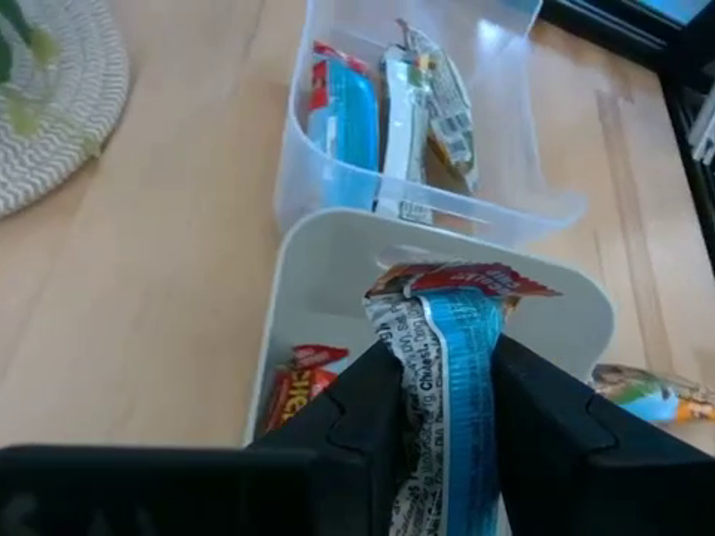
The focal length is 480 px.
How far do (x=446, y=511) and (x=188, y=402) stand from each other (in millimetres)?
147

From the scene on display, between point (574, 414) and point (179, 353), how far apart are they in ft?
0.586

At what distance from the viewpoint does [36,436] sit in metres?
0.179

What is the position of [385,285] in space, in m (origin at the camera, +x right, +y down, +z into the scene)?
(0.006, 0.004, 0.100)

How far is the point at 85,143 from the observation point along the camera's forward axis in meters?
0.226

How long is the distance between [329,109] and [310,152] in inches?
3.48

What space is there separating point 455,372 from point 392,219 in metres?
0.095

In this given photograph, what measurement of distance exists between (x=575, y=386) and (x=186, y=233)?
0.200m

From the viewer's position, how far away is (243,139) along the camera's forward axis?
268mm

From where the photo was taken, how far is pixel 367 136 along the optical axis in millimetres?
261

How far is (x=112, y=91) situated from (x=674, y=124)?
0.472 metres

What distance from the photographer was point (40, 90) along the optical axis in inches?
8.82

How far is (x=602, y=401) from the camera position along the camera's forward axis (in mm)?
69

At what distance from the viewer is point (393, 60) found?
293 mm

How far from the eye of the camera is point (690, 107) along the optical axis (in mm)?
450

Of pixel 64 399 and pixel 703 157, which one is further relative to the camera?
pixel 703 157

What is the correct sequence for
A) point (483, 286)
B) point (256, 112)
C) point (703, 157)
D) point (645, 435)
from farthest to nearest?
point (703, 157), point (256, 112), point (483, 286), point (645, 435)

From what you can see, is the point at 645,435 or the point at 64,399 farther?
the point at 64,399

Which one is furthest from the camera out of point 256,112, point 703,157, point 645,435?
point 703,157

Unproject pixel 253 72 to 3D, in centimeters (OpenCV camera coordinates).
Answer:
(-6.2, -11.7, 29.2)

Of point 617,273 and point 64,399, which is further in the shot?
point 617,273

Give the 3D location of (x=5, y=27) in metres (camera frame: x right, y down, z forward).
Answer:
(-0.140, -0.096, 0.199)

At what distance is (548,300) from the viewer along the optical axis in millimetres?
209
